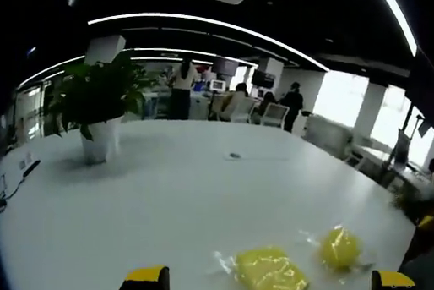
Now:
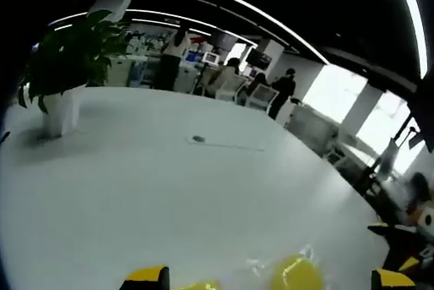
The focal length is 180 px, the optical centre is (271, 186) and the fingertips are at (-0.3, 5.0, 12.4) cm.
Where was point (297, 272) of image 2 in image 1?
[343, 240]
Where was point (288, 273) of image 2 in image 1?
[335, 241]
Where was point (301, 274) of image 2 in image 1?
[346, 241]
